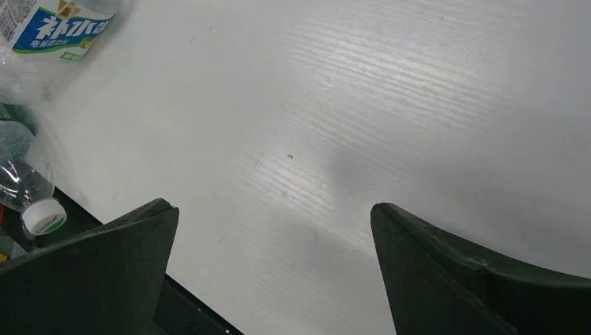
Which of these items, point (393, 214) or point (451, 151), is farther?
point (451, 151)

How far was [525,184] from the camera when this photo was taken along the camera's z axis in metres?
0.189

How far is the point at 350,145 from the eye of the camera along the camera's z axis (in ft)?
0.738

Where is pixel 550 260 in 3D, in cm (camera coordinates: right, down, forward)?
(13.5, 5.0, 18.7)

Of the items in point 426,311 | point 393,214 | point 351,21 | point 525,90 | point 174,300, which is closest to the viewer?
point 426,311

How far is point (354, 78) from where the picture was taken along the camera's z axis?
0.725 feet

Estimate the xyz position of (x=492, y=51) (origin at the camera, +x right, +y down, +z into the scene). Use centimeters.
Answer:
(10.8, -6.4, 19.1)

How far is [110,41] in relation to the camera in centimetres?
30.5

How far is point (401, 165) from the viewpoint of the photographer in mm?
213

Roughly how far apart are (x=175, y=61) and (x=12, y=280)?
248mm

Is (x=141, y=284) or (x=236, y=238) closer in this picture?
(x=141, y=284)

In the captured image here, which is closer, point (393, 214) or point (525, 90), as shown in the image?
point (393, 214)

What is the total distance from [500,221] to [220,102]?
0.201 m

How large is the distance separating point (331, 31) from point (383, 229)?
0.144 metres

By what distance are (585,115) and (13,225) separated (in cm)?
51.4

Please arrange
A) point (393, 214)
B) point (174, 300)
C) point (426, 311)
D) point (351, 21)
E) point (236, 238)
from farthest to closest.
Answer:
1. point (174, 300)
2. point (236, 238)
3. point (351, 21)
4. point (393, 214)
5. point (426, 311)

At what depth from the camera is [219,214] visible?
26.9 centimetres

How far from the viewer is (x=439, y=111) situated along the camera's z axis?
0.667ft

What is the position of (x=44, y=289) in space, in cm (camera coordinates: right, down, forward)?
(-4.9, 2.4, 6.4)

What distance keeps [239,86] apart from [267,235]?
112 millimetres

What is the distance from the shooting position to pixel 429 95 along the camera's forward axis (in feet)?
0.672

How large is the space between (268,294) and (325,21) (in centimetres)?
19.8

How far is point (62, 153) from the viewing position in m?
0.343
